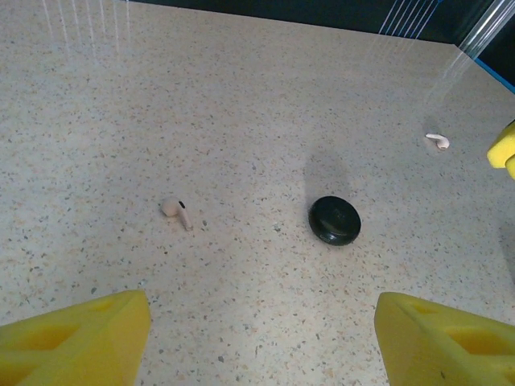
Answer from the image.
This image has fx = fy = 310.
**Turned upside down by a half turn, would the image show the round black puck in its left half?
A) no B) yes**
B)

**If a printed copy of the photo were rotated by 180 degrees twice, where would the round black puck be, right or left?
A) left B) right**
B)

